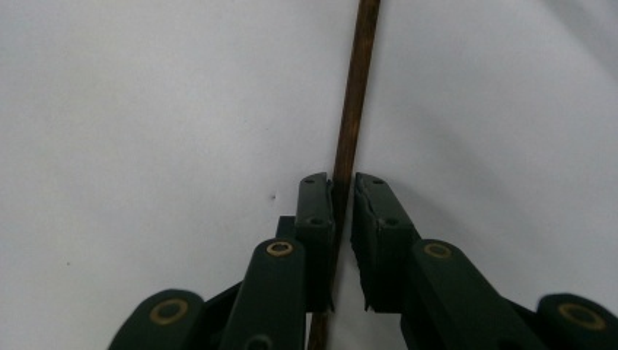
1. Relative to the camera, is the stick seen at [351, 124] nearer than the spot at pixel [315, 201]?
A. Yes
B. No
B
2. Quick sanity check: the spot at pixel [322, 169] more than 200 millimeters out from the camera?
A. Yes
B. No
B
3. Please determine how far apart the stick seen at [351, 124] and the spot at pixel [484, 153] are.
A. 28 millimeters
B. 45 millimeters
C. 11 millimeters
D. 18 millimeters
B
4. How far is the spot at pixel [572, 114] from me, looking through this camera?
A. 102 millimeters
B. 357 millimeters
C. 191 millimeters
D. 668 millimeters
A
5. Let me check the distance from the spot at pixel [99, 24] to the spot at pixel [322, 169].
A. 21 millimeters
B. 44 millimeters
C. 184 millimeters
D. 89 millimeters
D
6. What's the camera's distance to the spot at pixel [484, 153]?
A. 104 millimeters
B. 237 millimeters
C. 358 millimeters
D. 157 millimeters
A
